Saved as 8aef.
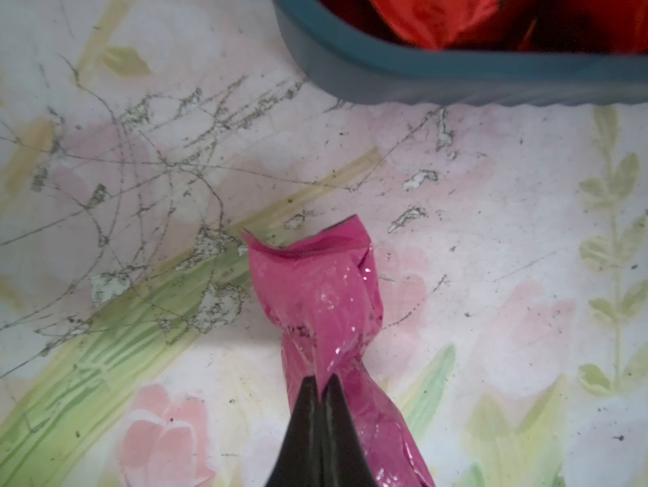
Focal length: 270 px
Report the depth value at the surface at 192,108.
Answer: 12.2 cm
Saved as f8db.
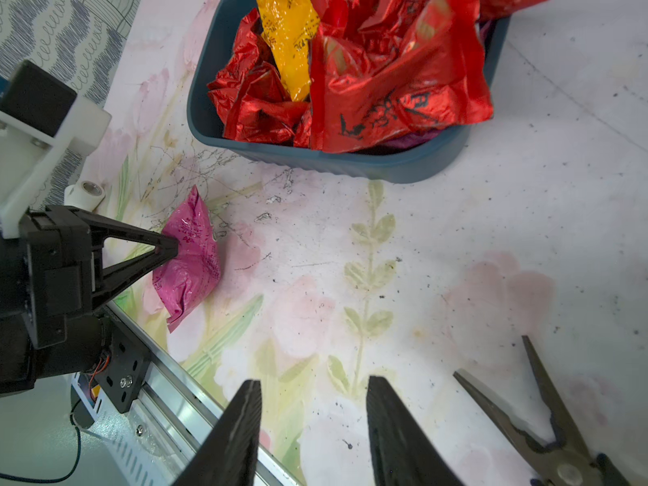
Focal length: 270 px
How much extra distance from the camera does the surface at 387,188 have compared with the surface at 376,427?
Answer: 12.8 cm
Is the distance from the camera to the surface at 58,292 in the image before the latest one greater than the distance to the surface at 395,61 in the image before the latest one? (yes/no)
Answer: yes
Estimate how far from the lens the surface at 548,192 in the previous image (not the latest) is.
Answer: 14.6 cm
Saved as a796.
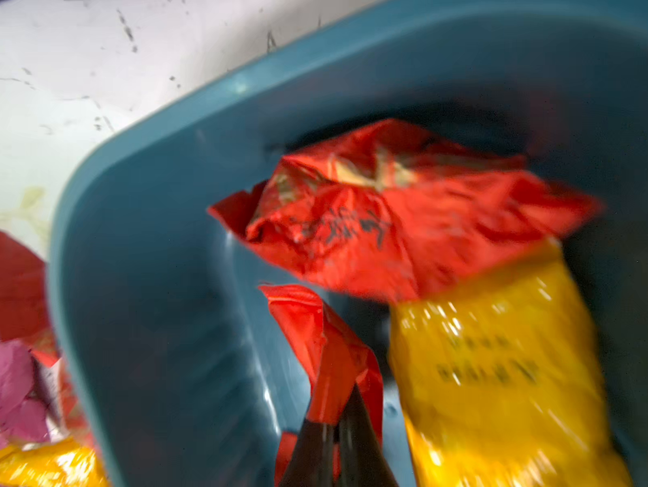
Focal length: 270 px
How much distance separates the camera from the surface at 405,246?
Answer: 6.2 cm
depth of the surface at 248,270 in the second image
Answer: 26.8 cm
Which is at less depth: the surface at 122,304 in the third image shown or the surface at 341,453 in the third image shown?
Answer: the surface at 341,453 in the third image shown
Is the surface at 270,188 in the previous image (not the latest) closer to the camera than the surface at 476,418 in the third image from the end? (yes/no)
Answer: no
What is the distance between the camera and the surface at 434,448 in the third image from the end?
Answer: 16.3 cm
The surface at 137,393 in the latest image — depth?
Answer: 10.0 cm
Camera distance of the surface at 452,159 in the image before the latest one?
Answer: 19.5 cm
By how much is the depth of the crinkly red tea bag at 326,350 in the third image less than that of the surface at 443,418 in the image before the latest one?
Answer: 9.7 cm
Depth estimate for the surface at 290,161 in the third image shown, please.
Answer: 7.3 cm
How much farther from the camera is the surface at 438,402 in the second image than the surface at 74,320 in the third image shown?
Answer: 9.6 cm
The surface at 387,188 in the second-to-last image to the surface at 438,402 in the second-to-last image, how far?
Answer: 14.4 cm
